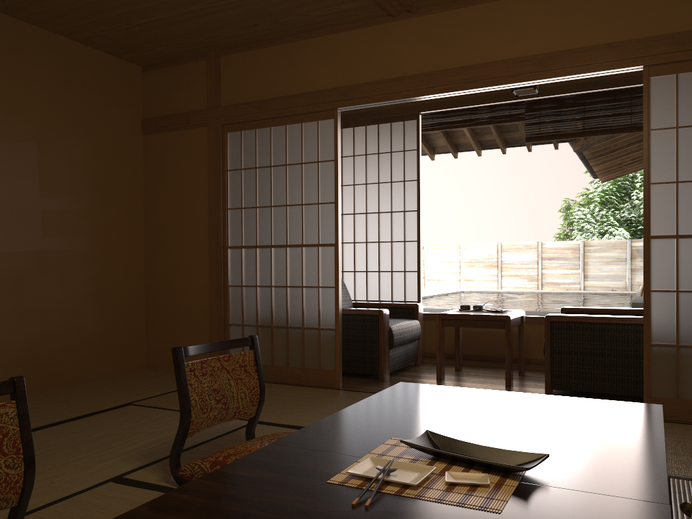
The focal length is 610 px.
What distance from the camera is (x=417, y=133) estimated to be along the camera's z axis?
571cm

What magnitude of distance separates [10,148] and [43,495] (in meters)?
2.58

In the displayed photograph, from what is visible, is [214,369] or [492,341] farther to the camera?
[492,341]

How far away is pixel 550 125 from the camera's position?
523 centimetres

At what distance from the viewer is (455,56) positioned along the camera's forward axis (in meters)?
3.82

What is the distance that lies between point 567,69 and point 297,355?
15.8 feet

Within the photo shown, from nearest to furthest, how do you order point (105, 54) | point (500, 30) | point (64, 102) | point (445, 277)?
1. point (500, 30)
2. point (64, 102)
3. point (105, 54)
4. point (445, 277)

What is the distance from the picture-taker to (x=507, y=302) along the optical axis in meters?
8.00

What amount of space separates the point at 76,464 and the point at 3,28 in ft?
9.61

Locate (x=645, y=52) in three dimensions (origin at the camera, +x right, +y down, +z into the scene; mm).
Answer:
(1630, -1126, 3321)

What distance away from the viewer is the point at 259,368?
8.84ft

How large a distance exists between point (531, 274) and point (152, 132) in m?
8.06

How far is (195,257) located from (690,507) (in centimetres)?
375

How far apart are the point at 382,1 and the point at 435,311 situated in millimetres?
3372

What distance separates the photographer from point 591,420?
193 centimetres

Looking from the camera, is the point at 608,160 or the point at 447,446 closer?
the point at 447,446

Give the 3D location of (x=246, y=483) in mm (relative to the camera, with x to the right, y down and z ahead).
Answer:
(-229, 517, 1387)

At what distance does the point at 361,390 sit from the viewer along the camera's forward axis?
413cm

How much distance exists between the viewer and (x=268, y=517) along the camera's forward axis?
1.19 metres

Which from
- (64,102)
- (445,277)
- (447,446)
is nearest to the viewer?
(447,446)

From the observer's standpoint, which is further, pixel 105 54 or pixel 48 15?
pixel 105 54

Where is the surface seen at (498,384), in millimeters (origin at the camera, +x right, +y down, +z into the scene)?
(1081, 890, 4285)

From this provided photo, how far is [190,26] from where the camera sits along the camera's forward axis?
418cm
